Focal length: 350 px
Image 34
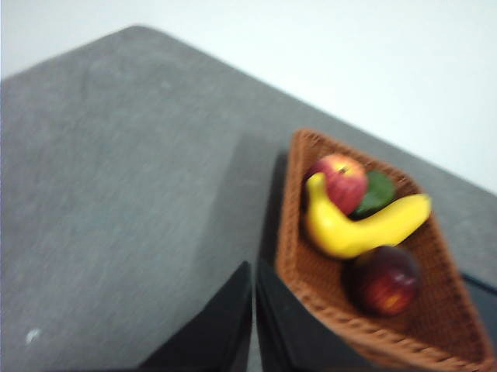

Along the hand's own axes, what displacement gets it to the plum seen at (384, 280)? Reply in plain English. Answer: The fingertips need to go 113 millimeters right, 114 millimeters down and 155 millimeters forward.
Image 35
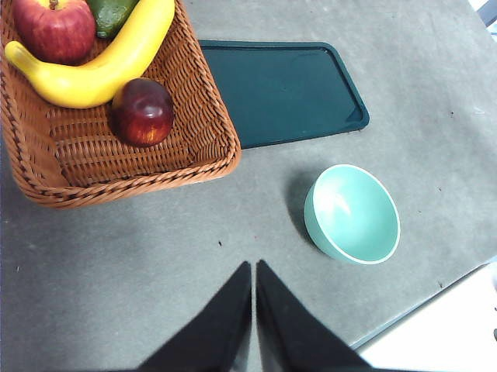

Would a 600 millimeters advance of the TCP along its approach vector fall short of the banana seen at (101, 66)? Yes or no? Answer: no
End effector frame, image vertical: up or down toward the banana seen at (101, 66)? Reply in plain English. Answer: In the picture, up.
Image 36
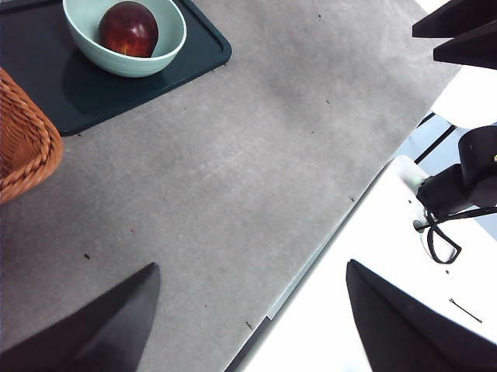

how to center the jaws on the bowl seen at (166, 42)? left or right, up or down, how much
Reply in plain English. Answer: You'd go 102 millimeters left and 83 millimeters up.
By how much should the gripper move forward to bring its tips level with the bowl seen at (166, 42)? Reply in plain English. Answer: Looks like 333 millimeters.
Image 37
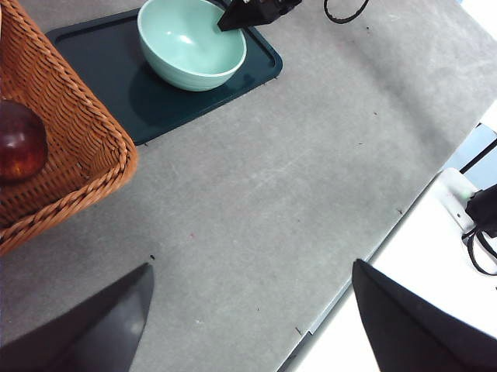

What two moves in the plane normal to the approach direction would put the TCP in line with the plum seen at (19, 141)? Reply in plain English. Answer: Slide 180 millimeters left and 9 millimeters up.
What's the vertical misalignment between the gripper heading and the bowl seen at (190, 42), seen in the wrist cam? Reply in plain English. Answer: I'd say 85 millimeters up.
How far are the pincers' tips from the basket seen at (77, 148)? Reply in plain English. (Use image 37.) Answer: Approximately 271 millimeters.
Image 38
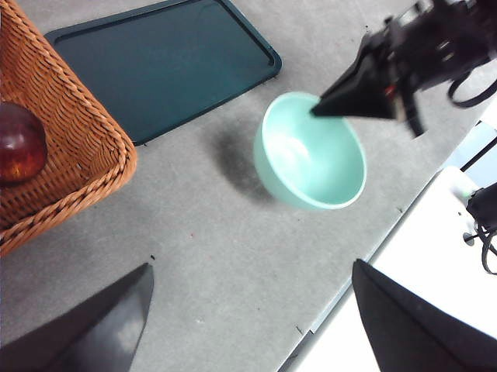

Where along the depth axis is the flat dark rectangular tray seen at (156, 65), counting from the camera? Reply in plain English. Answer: It's about 424 millimeters away.
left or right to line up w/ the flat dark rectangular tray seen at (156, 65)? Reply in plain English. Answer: Left, as far as I can tell.
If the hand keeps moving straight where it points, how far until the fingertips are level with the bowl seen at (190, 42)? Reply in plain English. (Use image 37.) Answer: The bowl seen at (190, 42) is 381 millimeters ahead.
